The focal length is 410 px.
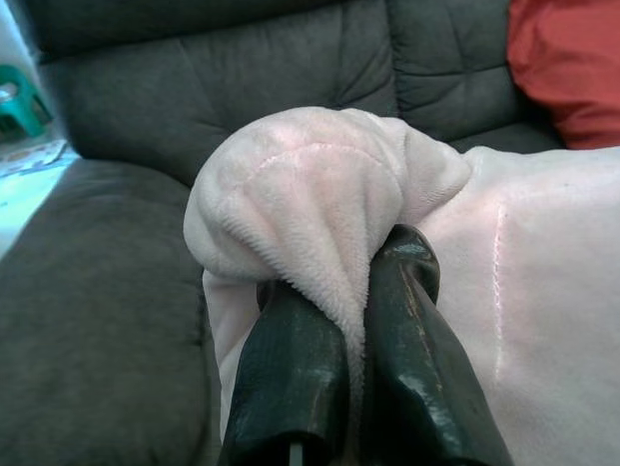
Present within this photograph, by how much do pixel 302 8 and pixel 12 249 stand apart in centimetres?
64.0

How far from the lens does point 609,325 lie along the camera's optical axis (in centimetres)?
9.1

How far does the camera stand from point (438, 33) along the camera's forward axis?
32.33 inches

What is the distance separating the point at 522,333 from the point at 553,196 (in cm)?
4.1

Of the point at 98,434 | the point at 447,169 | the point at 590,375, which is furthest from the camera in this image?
the point at 98,434

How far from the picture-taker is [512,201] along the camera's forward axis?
0.112 m

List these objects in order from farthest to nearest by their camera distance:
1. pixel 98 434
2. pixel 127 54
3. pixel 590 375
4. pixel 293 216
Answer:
pixel 127 54
pixel 98 434
pixel 590 375
pixel 293 216

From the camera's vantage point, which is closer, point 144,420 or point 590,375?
point 590,375

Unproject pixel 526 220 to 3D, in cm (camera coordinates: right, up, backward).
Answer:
(5.8, 0.3, -10.9)

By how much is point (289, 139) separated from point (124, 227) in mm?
583

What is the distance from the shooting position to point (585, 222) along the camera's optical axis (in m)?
0.104

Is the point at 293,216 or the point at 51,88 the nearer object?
the point at 293,216

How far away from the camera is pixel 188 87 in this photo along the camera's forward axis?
742mm

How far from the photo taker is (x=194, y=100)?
0.747m

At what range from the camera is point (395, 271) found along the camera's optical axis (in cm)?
6.7

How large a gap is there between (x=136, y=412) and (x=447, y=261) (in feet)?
1.275

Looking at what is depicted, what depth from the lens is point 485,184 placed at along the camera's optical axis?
0.381 feet

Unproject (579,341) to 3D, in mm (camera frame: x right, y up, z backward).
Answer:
(61, -25, -92)

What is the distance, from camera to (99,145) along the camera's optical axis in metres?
0.753

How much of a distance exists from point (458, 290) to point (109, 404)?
0.393 m

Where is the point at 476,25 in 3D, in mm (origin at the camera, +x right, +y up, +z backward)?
(340, 424, -819)

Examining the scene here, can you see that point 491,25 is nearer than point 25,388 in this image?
No
